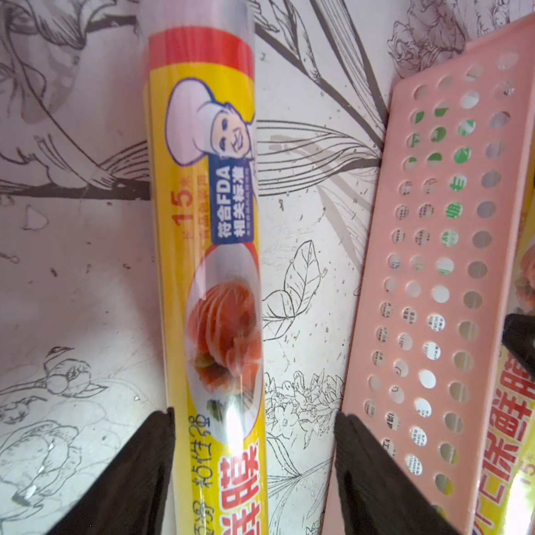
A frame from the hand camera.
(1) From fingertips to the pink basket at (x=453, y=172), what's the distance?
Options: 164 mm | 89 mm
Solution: 164 mm
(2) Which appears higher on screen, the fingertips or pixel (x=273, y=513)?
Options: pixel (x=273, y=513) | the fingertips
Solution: the fingertips
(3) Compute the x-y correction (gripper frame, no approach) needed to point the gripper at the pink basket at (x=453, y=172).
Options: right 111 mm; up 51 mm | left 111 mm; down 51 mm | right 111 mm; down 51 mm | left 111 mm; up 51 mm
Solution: right 111 mm; up 51 mm
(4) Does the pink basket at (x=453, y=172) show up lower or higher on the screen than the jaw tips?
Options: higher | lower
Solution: higher
